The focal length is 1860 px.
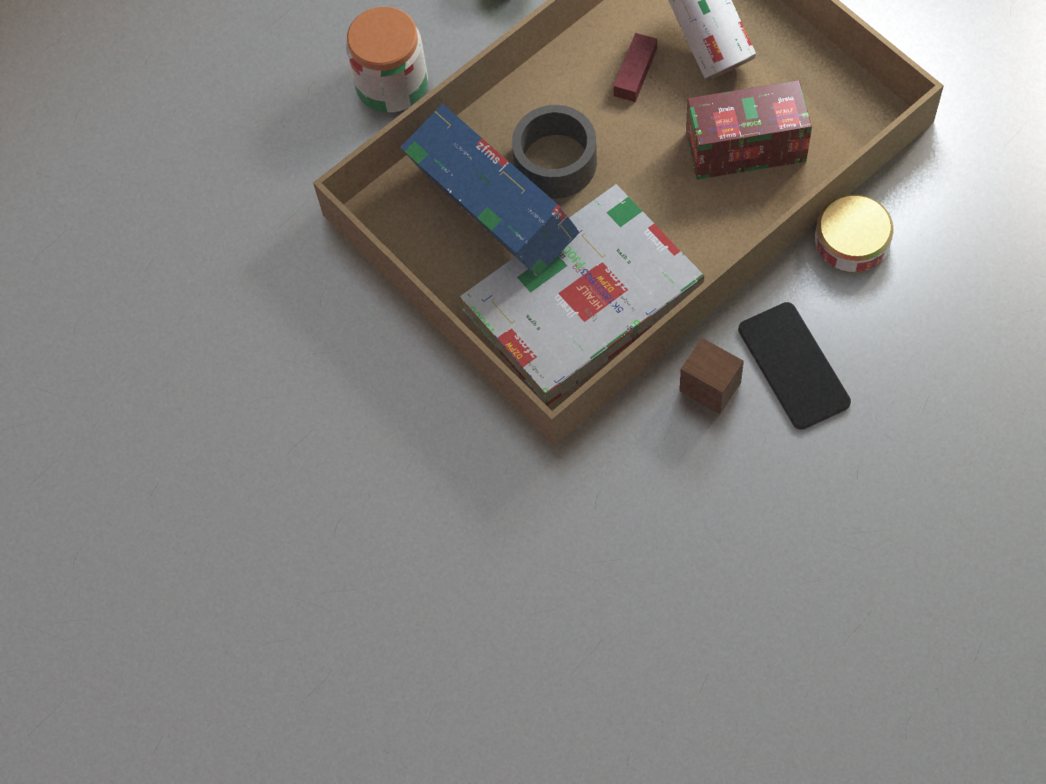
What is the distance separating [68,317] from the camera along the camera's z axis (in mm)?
2122

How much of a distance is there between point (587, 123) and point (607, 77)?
10.8 centimetres

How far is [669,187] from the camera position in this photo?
214.5 cm

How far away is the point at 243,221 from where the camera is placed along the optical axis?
2161 millimetres

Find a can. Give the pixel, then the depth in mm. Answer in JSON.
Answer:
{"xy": [853, 233], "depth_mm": 2071}

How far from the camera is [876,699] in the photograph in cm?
188.9

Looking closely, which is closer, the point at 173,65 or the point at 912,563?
the point at 912,563

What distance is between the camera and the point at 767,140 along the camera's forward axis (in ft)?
6.866

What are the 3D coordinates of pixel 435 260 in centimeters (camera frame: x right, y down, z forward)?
(-10.0, -15.0, 212.2)

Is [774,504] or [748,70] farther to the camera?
[748,70]

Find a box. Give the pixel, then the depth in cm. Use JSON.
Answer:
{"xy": [748, 129], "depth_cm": 208.4}

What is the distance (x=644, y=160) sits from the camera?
2162mm

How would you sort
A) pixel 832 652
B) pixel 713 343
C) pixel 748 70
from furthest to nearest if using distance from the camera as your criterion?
pixel 748 70 > pixel 713 343 > pixel 832 652

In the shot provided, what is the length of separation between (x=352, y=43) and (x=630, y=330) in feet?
1.537

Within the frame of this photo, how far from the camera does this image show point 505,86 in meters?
2.215

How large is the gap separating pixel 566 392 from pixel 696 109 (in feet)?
1.171

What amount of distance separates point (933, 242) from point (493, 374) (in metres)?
0.525

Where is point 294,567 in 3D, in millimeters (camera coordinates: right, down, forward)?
(-244, 188, 1982)

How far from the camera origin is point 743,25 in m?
2.232
